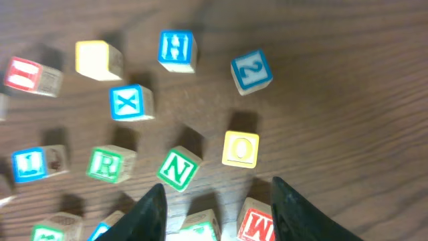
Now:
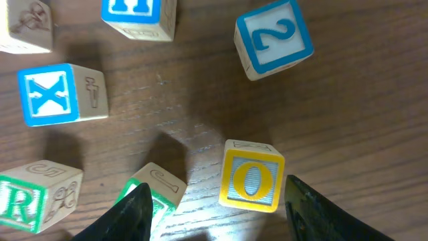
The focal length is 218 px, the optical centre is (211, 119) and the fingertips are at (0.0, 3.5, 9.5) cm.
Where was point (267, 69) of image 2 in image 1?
[248, 88]
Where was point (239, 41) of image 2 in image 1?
[233, 73]
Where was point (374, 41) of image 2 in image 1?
[313, 72]
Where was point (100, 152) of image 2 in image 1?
[149, 139]
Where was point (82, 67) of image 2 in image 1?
[144, 87]
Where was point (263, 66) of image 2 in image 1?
[246, 86]
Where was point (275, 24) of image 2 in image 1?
[252, 63]
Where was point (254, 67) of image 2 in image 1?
[241, 87]
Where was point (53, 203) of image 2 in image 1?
[123, 167]
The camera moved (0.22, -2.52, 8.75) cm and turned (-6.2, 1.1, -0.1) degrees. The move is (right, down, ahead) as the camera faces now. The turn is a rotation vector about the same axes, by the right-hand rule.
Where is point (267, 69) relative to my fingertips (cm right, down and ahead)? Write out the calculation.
Match in image 1: (248, 88)
Lens distortion: small, but the parallax is too slight for a reliable depth
Estimated depth: about 10.5 cm
Right of the camera = (x - centre x) * depth / focal length = (267 - 211) * 10.5 / 218 = 2.7 cm
Down from the camera = (y - centre y) * depth / focal length = (69 - 119) * 10.5 / 218 = -2.4 cm
Offset = (right, down, depth) - fingertips = (2.7, -2.4, 10.5) - (0.0, 3.5, 9.5) = (2.7, -5.9, 1.0) cm
Is that point where the fingertips would close? no
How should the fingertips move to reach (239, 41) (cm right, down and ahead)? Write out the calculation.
Match in image 1: (233, 73)
Lens distortion: small
Without the rotation = (233, 73) rotated by (6.2, -1.1, 0.1) degrees = (229, 48)
Disparity in x = 229 - 239 = -10 px
Pixels from centre = 229 - 211 = 18 px
Depth = (focal length * move right - pixels from centre * move ahead) / disparity = (218 * 0.22 - 18 * 8.75) / (-10) = (47.96 - 157.5) / (-10) = -109.54 / (-10) = 11.0 cm
Right of the camera = (x - centre x) * depth / focal length = (239 - 211) * 11.0 / 218 = 1.4 cm
Down from the camera = (y - centre y) * depth / focal length = (41 - 119) * 11.0 / 218 = -3.9 cm
Offset = (right, down, depth) - fingertips = (1.4, -3.9, 11.0) - (0.0, 3.5, 9.5) = (1.4, -7.4, 1.5) cm
Is that point where the fingertips would close? no
